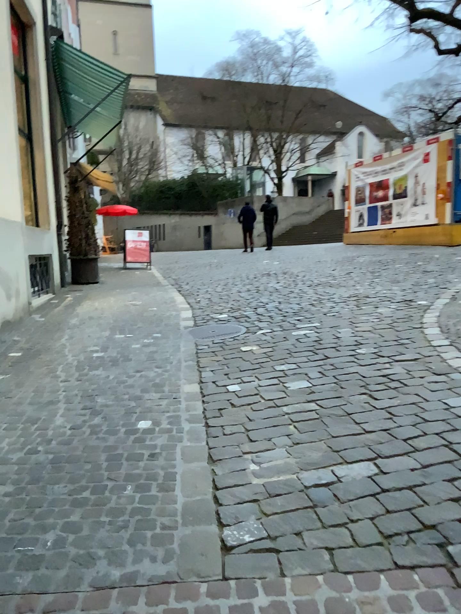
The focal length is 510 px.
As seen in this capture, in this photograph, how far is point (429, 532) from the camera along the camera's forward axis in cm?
201

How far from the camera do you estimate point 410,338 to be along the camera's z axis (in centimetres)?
473

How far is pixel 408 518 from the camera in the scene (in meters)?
2.09

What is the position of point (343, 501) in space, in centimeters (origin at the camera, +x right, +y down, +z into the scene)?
(50, 88, 222)

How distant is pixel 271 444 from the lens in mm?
2799

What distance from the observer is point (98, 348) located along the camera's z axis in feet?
15.8

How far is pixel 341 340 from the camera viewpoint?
15.8ft

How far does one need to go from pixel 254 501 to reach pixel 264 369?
1.89 metres

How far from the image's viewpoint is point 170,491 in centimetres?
235

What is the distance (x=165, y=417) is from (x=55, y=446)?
0.68 meters

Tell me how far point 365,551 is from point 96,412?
77.5 inches

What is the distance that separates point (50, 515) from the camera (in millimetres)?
2180

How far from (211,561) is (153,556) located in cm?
22

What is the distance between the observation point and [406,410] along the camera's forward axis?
315cm

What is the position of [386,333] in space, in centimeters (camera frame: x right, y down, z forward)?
(153, 32, 495)

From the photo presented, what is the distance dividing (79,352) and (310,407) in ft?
7.82

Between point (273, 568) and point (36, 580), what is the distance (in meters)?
0.84

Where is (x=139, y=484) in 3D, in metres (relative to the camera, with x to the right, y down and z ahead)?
(-0.43, 0.87, 2.41)
